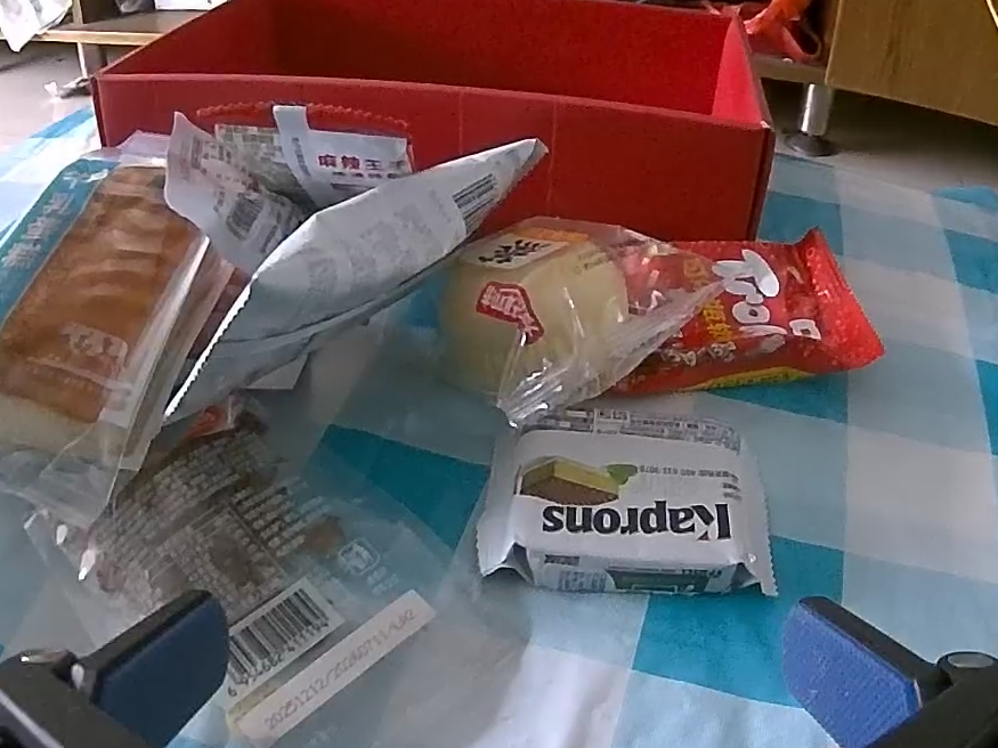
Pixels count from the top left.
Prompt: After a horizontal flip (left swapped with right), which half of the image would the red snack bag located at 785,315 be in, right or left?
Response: Left

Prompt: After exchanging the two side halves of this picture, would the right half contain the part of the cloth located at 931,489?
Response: No

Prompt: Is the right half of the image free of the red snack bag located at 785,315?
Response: No

